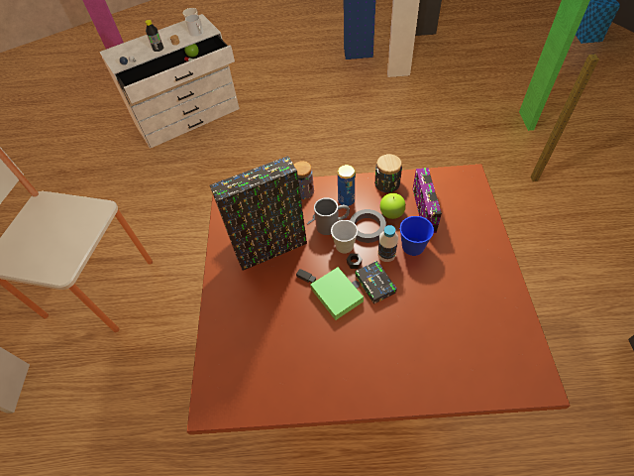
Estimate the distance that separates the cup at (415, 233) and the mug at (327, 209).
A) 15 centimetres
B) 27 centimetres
B
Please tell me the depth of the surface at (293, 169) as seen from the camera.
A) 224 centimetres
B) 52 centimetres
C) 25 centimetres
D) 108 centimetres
D
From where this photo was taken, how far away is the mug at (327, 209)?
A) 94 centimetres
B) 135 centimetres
B
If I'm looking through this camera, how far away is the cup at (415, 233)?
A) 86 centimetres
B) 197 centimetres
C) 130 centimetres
C
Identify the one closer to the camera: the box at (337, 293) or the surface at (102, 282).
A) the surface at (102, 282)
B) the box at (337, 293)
B
